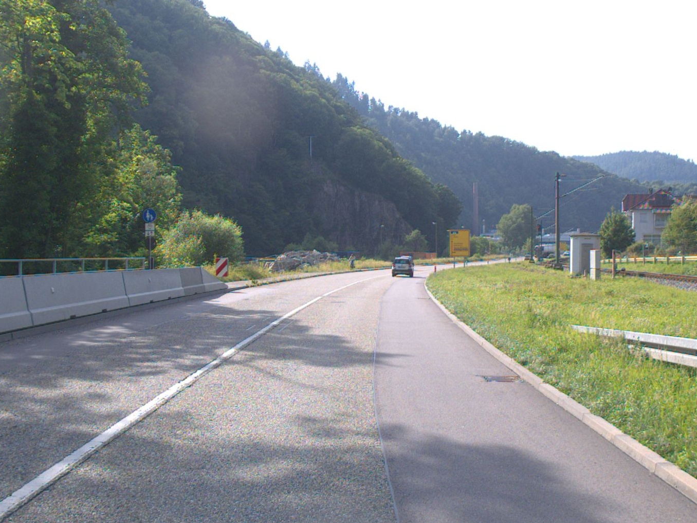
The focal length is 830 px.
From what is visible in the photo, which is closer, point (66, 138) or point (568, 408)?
point (568, 408)

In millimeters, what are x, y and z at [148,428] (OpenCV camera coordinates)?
(-1797, 1430, 7494)

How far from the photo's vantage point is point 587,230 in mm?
53330

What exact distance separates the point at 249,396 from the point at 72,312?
9.57 meters

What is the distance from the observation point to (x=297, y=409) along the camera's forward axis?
27.9 ft

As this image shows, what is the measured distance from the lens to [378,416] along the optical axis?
27.0 ft

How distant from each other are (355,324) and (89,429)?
1209 cm

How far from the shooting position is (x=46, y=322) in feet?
52.8

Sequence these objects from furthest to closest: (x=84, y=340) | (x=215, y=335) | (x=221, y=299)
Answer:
1. (x=221, y=299)
2. (x=215, y=335)
3. (x=84, y=340)

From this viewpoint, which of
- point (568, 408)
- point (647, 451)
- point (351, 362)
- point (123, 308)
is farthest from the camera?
point (123, 308)

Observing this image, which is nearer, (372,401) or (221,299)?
(372,401)

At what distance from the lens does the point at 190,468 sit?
6.19m

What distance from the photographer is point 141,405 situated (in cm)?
862

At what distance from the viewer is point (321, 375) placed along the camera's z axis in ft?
36.1

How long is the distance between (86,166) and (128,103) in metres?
2.79

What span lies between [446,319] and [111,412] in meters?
13.8

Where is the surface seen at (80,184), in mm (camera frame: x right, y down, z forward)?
(-10115, -2750, 31507)

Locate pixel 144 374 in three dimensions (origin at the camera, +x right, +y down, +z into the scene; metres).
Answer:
(-2.67, 1.40, 10.90)

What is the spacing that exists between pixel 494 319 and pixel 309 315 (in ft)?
19.2

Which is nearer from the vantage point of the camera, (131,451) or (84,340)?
(131,451)

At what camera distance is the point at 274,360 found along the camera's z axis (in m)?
12.6

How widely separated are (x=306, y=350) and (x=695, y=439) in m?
8.23

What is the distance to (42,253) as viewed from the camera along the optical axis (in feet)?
101
